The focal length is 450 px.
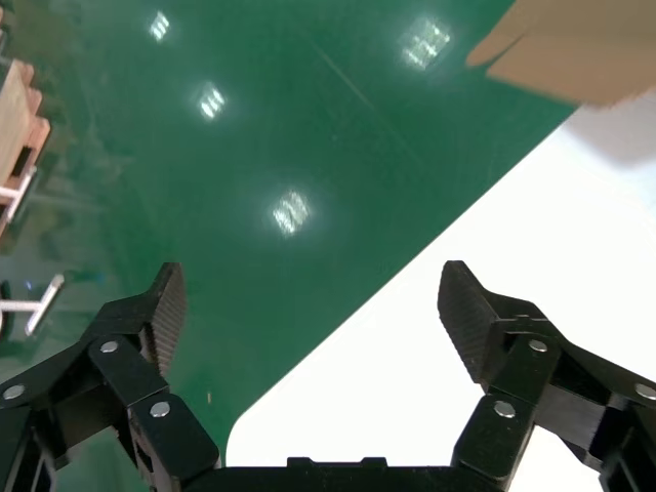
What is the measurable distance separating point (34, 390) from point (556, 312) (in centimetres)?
26.6

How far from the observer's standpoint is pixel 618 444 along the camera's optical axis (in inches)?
4.01

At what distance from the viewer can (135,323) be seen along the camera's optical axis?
0.118 meters

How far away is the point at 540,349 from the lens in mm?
112

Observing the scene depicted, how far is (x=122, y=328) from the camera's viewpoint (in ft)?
0.377

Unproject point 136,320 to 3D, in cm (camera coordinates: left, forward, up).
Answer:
(5.3, 11.9, -2.1)

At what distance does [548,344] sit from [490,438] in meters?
0.042

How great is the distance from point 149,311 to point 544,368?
102 mm

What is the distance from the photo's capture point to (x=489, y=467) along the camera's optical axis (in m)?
0.075

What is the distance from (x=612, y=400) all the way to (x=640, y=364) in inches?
7.07

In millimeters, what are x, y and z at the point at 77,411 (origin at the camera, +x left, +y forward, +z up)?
(58, 97, -38)

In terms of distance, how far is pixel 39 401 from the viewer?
0.292 ft

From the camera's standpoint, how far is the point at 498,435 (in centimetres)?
8.3

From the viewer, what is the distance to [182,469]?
72 mm
